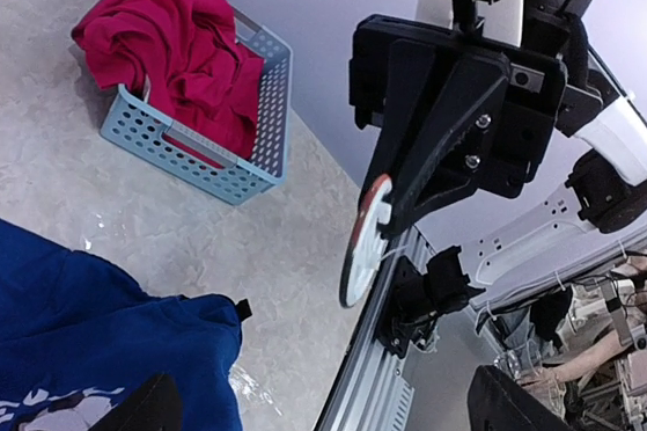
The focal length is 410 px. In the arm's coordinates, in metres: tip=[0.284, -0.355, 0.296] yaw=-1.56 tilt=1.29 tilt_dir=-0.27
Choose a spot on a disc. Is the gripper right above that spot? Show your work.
Disc: at (367, 246)
Where the gripper would land: (74, 424)
Offset right in the picture: about 0.004 m
Offset up in the picture: about 0.040 m
Picture right, in the arm's axes = (cos(yaw), sin(yaw)) = (cos(-1.56), sin(-1.56)) = (0.011, -1.000)
Picture up, in the arm's axes = (-sin(yaw), cos(yaw)) = (1.000, 0.011)
Move = offset right * picture right + offset up * picture up = 0.004 * (0.011, -1.000) + 0.040 * (1.000, 0.011) = (0.040, -0.004) m
New position = tip + move = (0.284, -0.355) + (0.040, -0.004) = (0.324, -0.359) m
Distance to move = sqrt(0.040^2 + (-0.004)^2) = 0.040 m
Lined up (within 0.02 m)? 0.040 >= 0.02, so no
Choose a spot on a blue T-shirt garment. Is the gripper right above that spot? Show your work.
Blue T-shirt garment: at (56, 334)
Where the gripper would land: (74, 424)
Offset right in the picture: about -0.035 m
Offset up in the picture: about 0.064 m
Picture right, in the arm's axes = (cos(yaw), sin(yaw)) = (cos(-1.56), sin(-1.56)) = (0.011, -1.000)
Picture up, in the arm's axes = (-sin(yaw), cos(yaw)) = (1.000, 0.011)
Move = offset right * picture right + offset up * picture up = -0.035 * (0.011, -1.000) + 0.064 * (1.000, 0.011) = (0.064, 0.036) m
New position = tip + move = (0.284, -0.355) + (0.064, 0.036) = (0.348, -0.319) m
Distance to move = sqrt(0.064^2 + 0.036^2) = 0.073 m
Lined up (within 0.02 m)? 0.073 >= 0.02, so no
